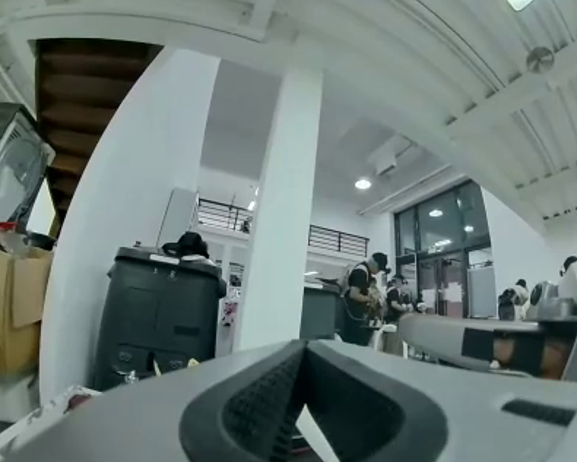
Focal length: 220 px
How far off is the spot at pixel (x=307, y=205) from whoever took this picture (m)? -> 0.89 m
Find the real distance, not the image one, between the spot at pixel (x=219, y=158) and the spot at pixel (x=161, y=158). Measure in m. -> 5.17 m
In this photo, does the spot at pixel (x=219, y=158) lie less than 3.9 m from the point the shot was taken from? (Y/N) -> N
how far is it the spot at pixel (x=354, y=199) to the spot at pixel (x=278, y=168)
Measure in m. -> 6.64 m
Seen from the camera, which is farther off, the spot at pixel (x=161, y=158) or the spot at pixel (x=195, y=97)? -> the spot at pixel (x=195, y=97)
